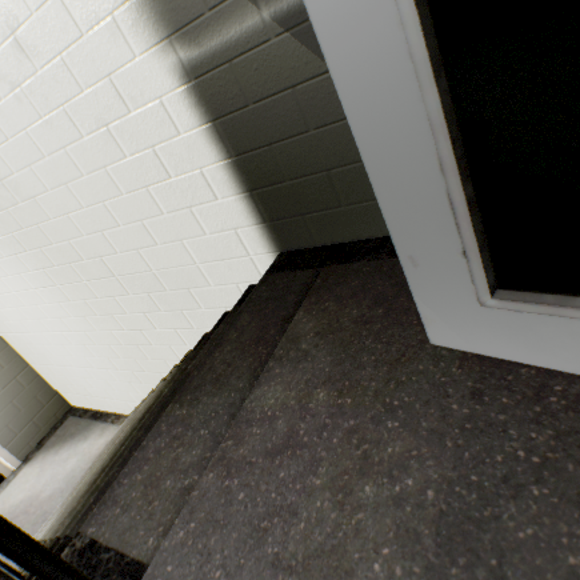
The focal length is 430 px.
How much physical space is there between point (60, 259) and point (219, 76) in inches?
82.0

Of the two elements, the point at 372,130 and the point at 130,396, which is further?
the point at 130,396

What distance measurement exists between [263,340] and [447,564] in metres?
0.92

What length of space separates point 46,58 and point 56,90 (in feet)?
0.46

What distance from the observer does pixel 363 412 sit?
1.11 metres

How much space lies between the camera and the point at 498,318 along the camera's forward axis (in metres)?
0.97

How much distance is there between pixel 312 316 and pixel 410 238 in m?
0.64

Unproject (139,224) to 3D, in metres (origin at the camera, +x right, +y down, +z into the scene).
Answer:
(-0.86, -0.37, 2.40)

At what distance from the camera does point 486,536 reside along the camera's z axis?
783 mm

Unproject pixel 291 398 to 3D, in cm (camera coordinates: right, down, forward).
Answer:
(0, 32, 127)

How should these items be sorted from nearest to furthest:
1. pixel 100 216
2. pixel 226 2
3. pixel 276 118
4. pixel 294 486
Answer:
1. pixel 294 486
2. pixel 226 2
3. pixel 276 118
4. pixel 100 216

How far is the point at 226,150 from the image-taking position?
181cm

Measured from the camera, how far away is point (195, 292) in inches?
103

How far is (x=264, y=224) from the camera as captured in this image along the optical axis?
2.00m

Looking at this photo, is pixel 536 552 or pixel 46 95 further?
pixel 46 95

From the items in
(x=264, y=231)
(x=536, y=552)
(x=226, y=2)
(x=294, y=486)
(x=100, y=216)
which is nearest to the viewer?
(x=536, y=552)

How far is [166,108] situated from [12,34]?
82cm

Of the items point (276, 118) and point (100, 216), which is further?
point (100, 216)

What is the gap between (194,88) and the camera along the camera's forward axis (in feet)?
5.51

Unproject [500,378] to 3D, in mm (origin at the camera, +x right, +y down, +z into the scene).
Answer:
(497, 206, 1021)

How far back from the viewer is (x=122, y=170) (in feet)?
7.10

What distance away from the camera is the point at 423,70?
2.28ft

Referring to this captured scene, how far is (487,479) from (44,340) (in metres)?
4.45
